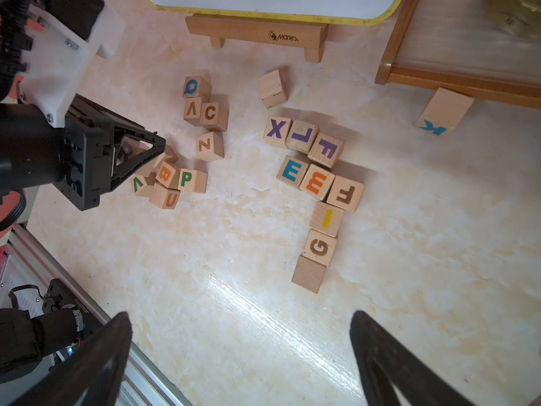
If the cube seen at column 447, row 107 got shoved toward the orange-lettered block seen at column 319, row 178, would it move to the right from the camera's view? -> no
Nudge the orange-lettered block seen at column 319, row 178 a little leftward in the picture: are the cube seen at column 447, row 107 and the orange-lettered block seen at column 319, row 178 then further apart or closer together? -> further apart
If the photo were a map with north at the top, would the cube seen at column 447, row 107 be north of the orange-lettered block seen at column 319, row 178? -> yes
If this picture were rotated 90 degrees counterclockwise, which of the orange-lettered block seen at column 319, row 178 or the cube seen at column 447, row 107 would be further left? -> the cube
